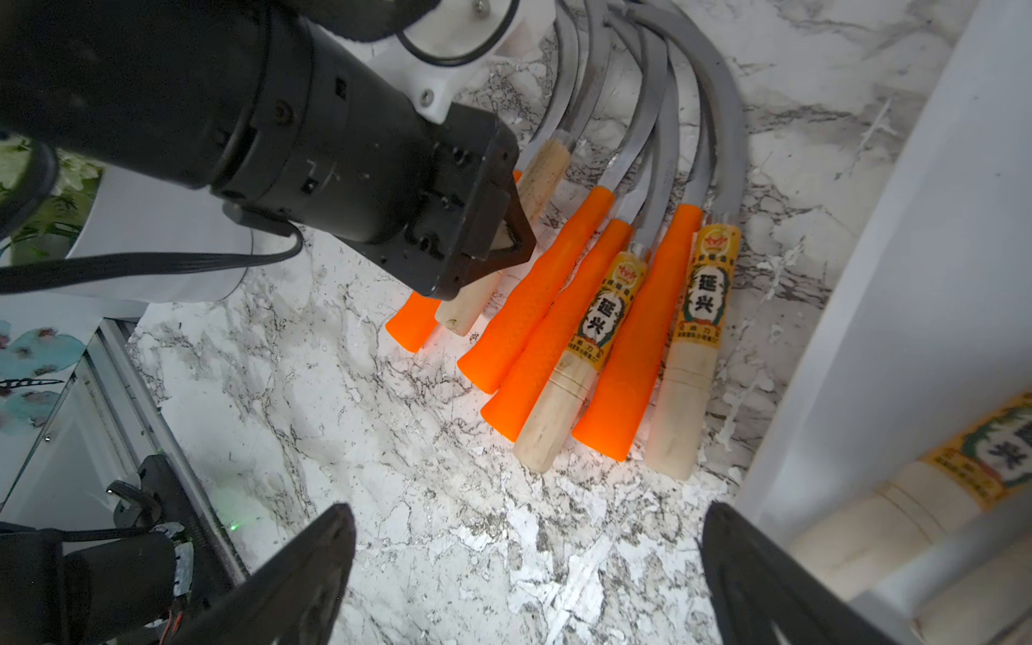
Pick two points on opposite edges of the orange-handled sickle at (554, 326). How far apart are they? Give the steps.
True span ≈ 14.4 cm
Edges: (496, 429), (615, 219)
Span in the image = √((615 − 496)² + (429 − 219)²) = 241 px
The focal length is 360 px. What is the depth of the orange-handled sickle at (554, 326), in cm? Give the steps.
Distance from the camera = focal length × true span / span in the image = 360 × 14.4 / 241 = 21.5 cm
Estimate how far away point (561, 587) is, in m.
0.208
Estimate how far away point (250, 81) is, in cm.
8.4
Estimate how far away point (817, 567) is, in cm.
15.3
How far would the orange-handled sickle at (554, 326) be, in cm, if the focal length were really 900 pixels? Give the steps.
Distance from the camera = focal length × true span / span in the image = 900 × 14.4 / 241 = 53.8 cm
